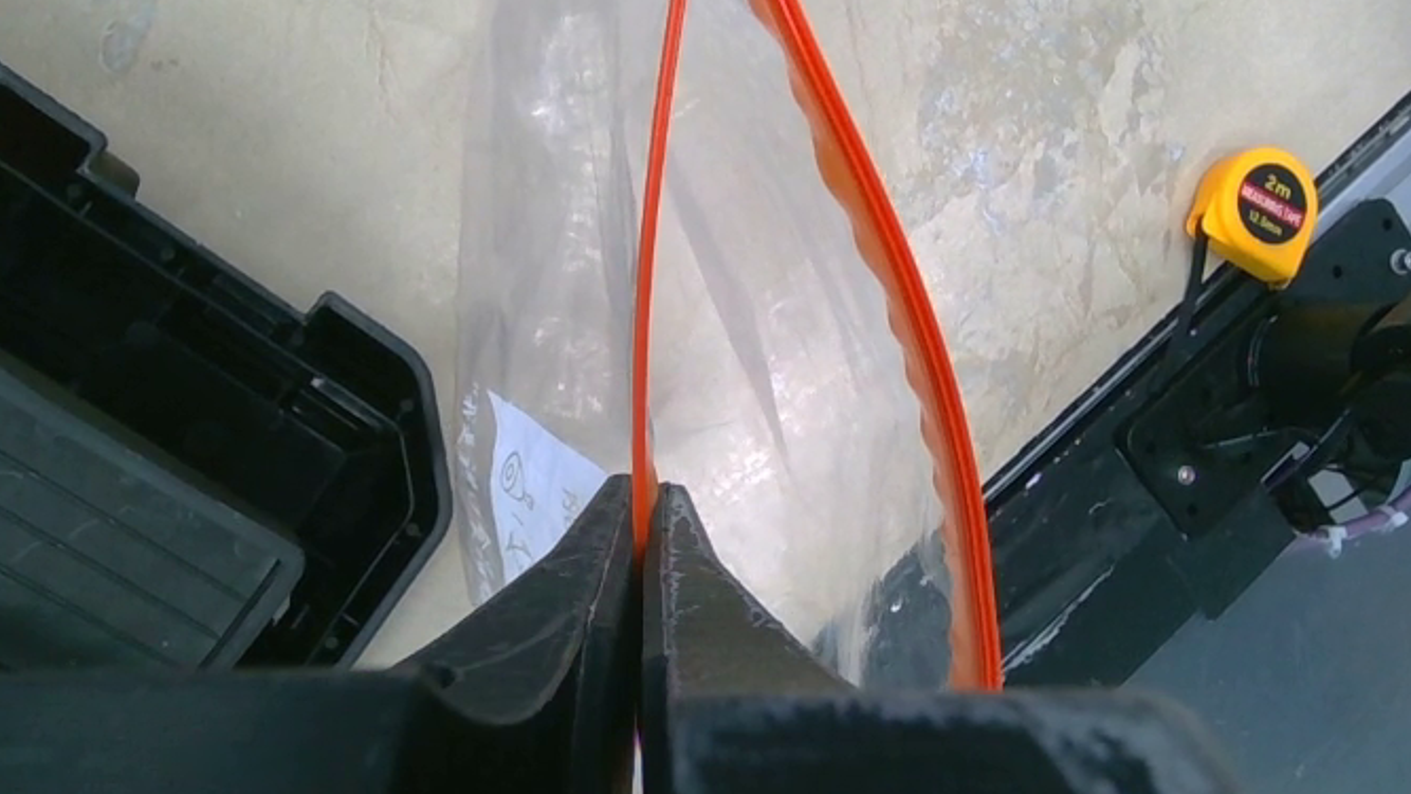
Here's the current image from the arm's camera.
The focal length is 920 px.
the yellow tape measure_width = 6.1 centimeters
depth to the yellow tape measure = 44.0 centimeters
